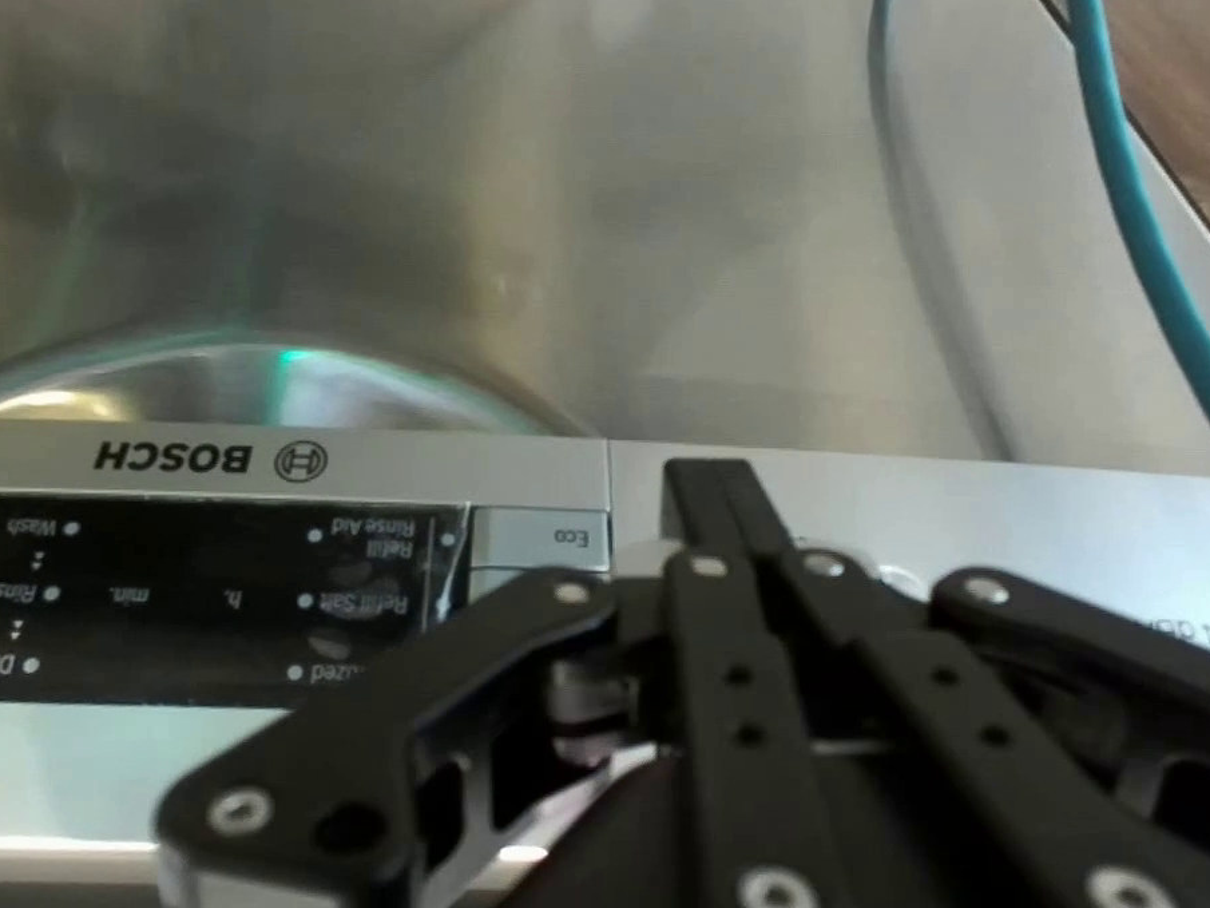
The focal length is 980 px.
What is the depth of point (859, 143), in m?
0.351
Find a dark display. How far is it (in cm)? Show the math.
Pixel: (96, 602)
Opposite edges: (156, 702), (160, 502)
Span in pixels = sqrt((160 - 156)**2 + (702 - 502)**2) = 200 px
Physical span ~ 4.3 cm
Depth = focal length * physical span / span in pixels = 980 * 4.3 / 200 = 21.1 cm
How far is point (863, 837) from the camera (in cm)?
8.4
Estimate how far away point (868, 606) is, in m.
0.117
